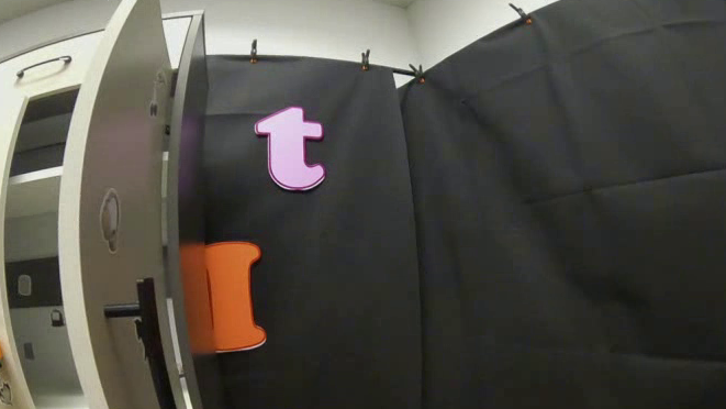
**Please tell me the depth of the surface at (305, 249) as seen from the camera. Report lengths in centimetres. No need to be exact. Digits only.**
36

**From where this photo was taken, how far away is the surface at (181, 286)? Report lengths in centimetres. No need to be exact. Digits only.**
15

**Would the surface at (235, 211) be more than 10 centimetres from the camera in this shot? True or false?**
True

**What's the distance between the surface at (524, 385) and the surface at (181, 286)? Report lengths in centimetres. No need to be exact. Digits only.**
30

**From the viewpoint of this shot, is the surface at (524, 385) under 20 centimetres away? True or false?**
False

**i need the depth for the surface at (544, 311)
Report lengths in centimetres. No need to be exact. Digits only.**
27

